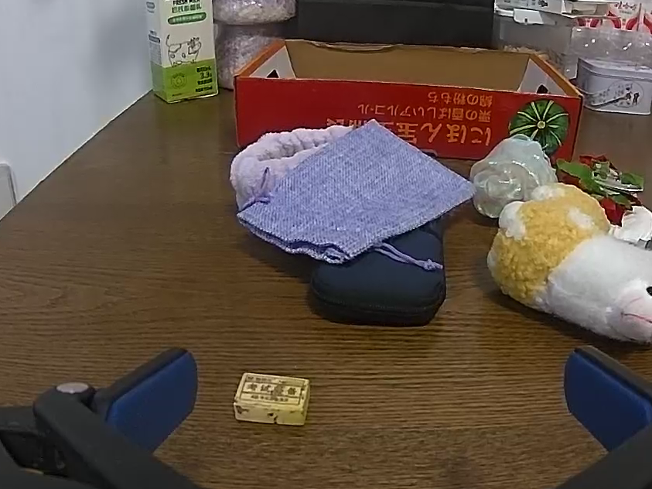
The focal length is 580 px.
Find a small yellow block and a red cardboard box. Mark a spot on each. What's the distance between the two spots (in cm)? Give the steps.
Small yellow block: at (266, 398), depth ≈ 23.8 cm
Red cardboard box: at (451, 100), depth ≈ 51.3 cm
Difference across the image ≈ 21.3 cm
Depth difference = 51.3 − 23.8 = 27.5 cm
Total distance = √(difference across the image² + depth difference²) = √(21.3² + 27.5²) = 34.8 cm
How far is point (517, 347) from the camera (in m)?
0.29
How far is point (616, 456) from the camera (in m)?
0.07
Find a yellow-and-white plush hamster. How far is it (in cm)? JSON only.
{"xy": [554, 258], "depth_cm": 29.6}
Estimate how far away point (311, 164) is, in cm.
38.1
